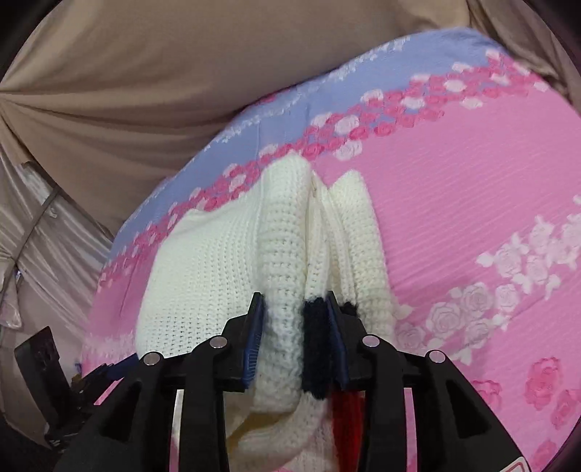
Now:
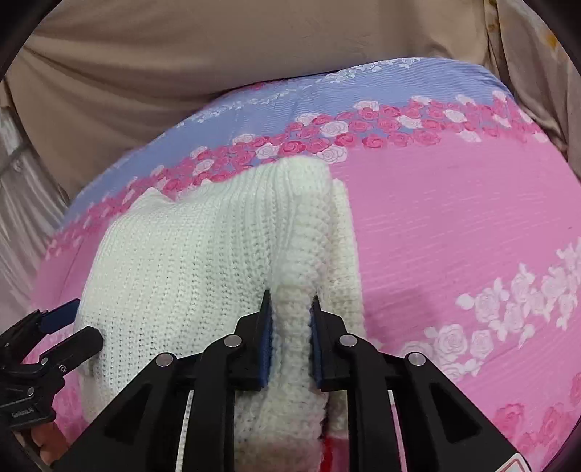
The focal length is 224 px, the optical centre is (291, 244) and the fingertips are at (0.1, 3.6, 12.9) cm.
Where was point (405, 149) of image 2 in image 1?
[413, 129]
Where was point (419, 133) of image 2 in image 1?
[424, 111]
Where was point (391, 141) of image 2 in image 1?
[399, 125]
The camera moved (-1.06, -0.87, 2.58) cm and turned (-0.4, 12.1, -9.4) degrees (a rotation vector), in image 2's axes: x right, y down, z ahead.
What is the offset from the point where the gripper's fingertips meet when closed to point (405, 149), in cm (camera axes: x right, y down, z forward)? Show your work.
Match in image 1: (413, 129)
Lens distortion: too large to triangulate
Estimated depth ≈ 21.0 cm
Right of the camera ≈ 12.7 cm
Down from the camera ≈ -10.7 cm
Offset = (right, down, depth) - fingertips = (12.7, -10.7, 21.0) - (0.1, 3.6, 12.9) = (12.6, -14.3, 8.1) cm
Between the fingers? no
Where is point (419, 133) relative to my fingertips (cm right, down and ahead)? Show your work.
Match in image 1: (424, 111)
Lens distortion: too large to triangulate
Estimated depth ≈ 22.0 cm
Right of the camera ≈ 16.0 cm
Down from the camera ≈ -13.9 cm
Offset = (right, down, depth) - fingertips = (16.0, -13.9, 22.0) - (0.1, 3.6, 12.9) = (15.9, -17.5, 9.1) cm
Between the fingers? no
